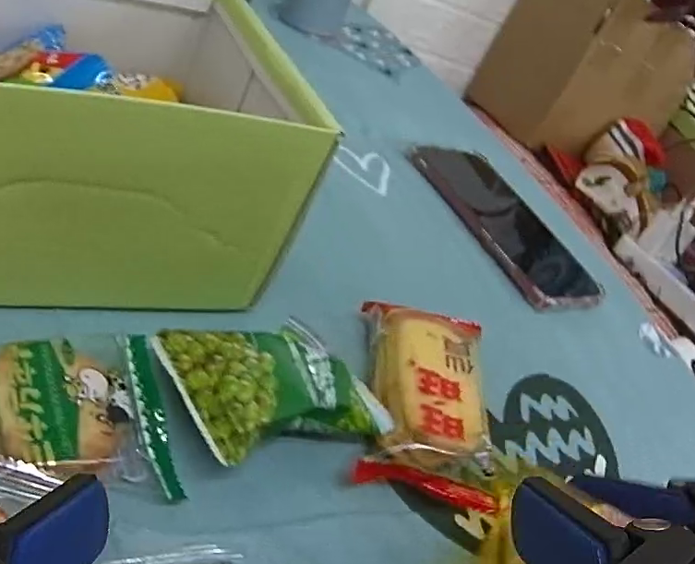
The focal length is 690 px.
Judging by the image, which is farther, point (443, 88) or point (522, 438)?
point (443, 88)

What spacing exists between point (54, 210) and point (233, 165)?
0.063 meters

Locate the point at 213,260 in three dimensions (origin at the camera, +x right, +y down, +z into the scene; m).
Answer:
(-0.051, -0.008, 0.260)

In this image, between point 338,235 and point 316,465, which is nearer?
point 316,465

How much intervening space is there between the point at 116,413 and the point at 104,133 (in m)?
0.087

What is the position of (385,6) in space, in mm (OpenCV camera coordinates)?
(49, -346, 813)

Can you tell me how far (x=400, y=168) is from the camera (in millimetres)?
462

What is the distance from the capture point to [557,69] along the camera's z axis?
824mm

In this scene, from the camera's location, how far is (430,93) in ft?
2.036

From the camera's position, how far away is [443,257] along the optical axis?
1.304 ft

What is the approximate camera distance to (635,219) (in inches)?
31.30

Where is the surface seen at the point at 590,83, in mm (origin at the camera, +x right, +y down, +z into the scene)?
(314, -259, 827)

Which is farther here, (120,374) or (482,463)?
(482,463)

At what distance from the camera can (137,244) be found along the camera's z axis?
0.781 ft

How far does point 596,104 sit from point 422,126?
427mm

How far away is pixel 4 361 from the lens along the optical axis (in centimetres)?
19.4

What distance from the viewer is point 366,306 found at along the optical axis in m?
0.314

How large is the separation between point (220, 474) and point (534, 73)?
77.6cm

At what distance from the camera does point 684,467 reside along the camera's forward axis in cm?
34.9

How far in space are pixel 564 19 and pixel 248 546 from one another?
0.804 m

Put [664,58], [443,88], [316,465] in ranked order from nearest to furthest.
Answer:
[316,465], [443,88], [664,58]

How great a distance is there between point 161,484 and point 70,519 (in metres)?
0.107

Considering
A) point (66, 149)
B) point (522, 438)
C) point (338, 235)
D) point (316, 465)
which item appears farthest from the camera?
point (338, 235)
